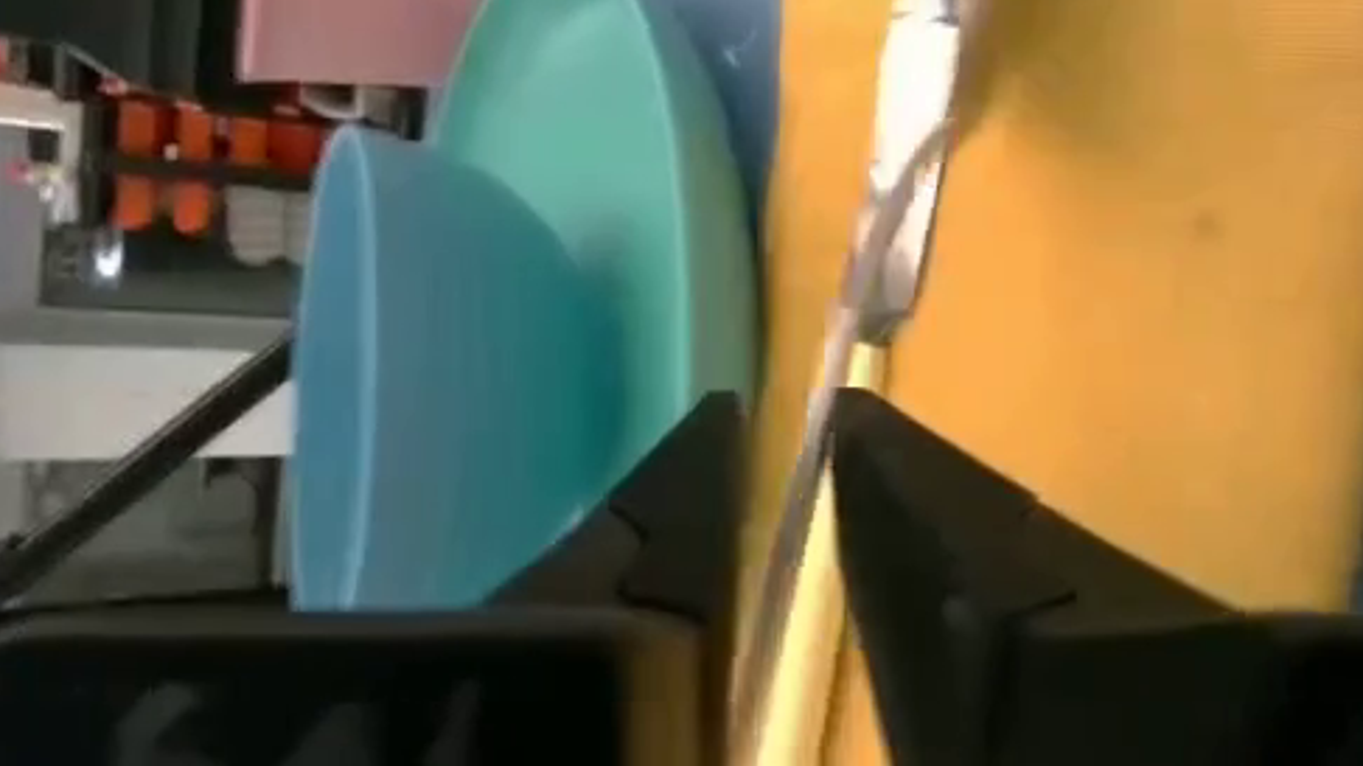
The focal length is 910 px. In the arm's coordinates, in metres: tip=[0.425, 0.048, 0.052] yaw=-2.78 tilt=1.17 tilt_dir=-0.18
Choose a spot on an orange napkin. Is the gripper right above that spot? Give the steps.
Orange napkin: at (1148, 352)
Going straight down, the gripper lands at: (1061, 417)
Offset right in the image ≈ 0.015 m
Offset up in the image ≈ 0.008 m
Image right, in the arm's axes = (cos(yaw), sin(yaw)) = (cos(-2.78), sin(-2.78)) = (-0.935, -0.354)
Image up, in the arm's axes = (-sin(yaw), cos(yaw)) = (0.354, -0.935)
Move = offset right * image right + offset up * image up = 0.015 * (-0.935, -0.354) + 0.008 * (0.354, -0.935) = (-0.011, -0.013) m
Target = tip + move = (0.425, 0.048) + (-0.011, -0.013) = (0.414, 0.035) m
Distance to move = sqrt((-0.011)^2 + (-0.013)^2) = 0.017 m
Lined up (within 0.02 m)? 0.017 < 0.02, so yes
